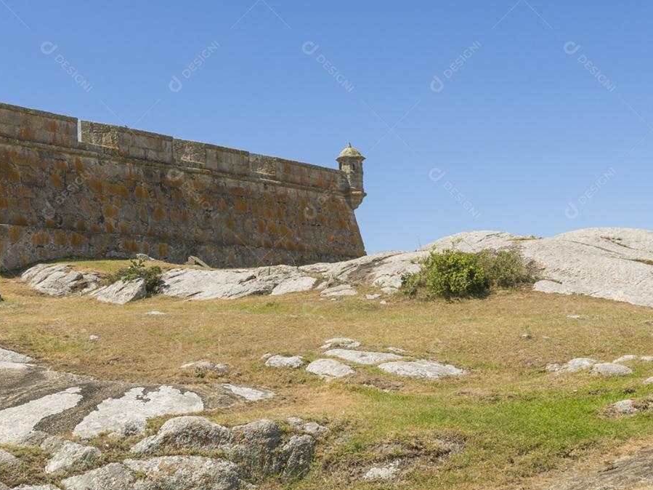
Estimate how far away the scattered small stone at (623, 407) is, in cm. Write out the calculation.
Edges: (612, 407), (635, 401)
True span ≈ 30.6 cm
Apparent span = √((635 - 612)² + (407 - 401)²) = 24 px
Focal length ≈ 820 px
Distance from the camera = focal length · true span / apparent span = 820 · 30.6 / 24 = 1045.5 cm
